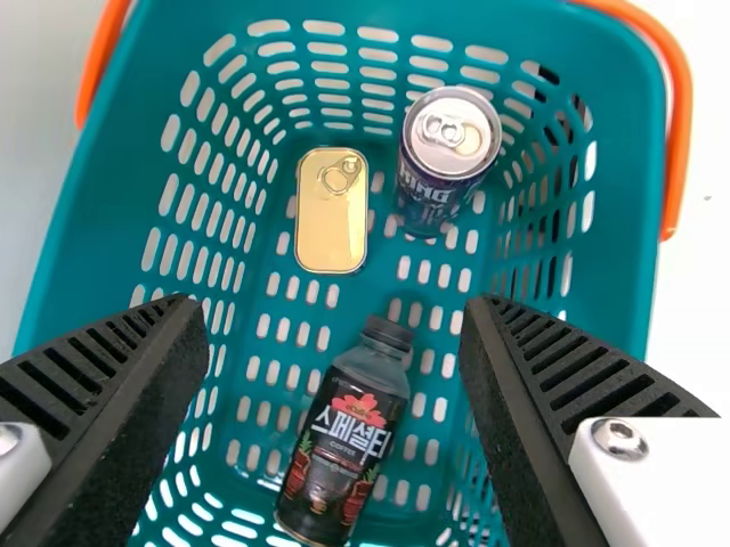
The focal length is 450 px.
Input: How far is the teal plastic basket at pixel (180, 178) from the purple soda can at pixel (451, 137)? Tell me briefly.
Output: About 0.161 m apart.
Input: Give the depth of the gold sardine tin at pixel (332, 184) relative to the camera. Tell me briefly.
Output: Somewhere near 0.350 m.
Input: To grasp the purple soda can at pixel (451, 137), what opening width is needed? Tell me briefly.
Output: Maybe 0.050 m.
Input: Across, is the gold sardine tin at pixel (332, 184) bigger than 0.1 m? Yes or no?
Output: No
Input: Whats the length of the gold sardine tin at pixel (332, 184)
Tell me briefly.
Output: Estimated 0.100 m.
